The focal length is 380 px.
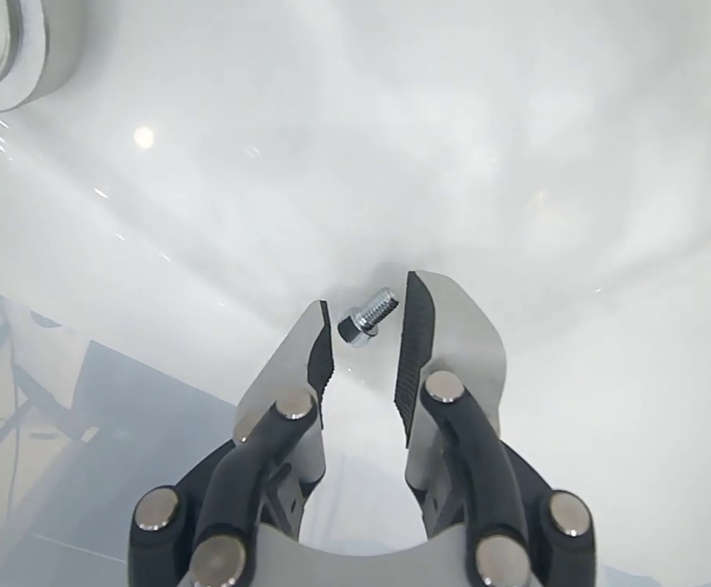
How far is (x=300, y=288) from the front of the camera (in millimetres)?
140

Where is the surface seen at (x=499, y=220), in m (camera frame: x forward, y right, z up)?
(0.111, 0.043, 0.021)

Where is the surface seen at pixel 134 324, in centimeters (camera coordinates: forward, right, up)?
(15.6, -8.8, -1.3)

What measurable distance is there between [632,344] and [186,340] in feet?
0.569

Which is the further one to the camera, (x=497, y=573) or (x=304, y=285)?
(x=304, y=285)

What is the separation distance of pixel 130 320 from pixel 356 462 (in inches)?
4.97

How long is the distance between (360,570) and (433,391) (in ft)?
0.114

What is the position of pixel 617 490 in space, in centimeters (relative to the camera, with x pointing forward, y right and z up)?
(19.0, 13.8, -10.5)

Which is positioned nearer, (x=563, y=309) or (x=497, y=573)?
(x=497, y=573)

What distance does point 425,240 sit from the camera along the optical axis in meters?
0.118

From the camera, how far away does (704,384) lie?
5.48 inches

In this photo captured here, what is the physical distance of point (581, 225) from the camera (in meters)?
0.108

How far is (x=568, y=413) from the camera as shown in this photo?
155 millimetres

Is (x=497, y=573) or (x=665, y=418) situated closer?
(x=497, y=573)

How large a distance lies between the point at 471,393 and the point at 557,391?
0.274 ft

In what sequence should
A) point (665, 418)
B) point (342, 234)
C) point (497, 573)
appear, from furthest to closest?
point (665, 418) → point (342, 234) → point (497, 573)

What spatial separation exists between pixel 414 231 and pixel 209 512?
0.285 ft

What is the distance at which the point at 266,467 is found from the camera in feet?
0.247

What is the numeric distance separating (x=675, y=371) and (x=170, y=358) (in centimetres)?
20.4

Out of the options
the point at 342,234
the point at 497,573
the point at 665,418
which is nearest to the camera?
the point at 497,573

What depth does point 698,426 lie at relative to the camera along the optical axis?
159 mm

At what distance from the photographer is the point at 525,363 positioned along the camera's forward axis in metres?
0.140

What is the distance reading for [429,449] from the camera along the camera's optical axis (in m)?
0.082
